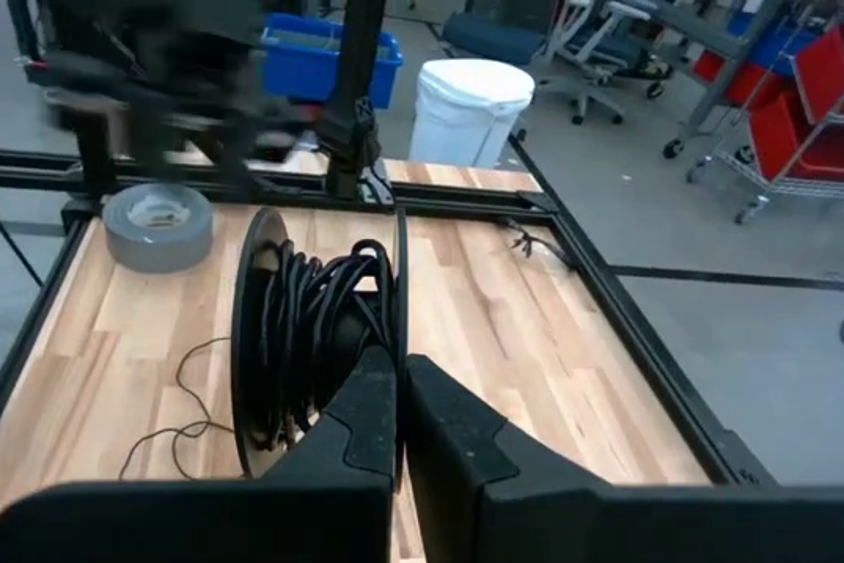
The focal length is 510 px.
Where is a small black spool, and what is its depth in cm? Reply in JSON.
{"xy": [329, 332], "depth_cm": 11.7}
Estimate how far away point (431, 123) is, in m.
1.910
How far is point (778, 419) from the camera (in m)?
1.714
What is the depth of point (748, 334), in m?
2.022
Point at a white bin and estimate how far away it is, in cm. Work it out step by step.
Position in the image: (477, 91)
Edge pixels: (416, 106), (516, 118)
Apparent size = √((516 - 416)² + (118 - 106)²) = 101 px
Actual size ≈ 38.3 cm
Depth = focal length × actual size / apparent size = 510 × 38.3 / 101 = 193.4 cm
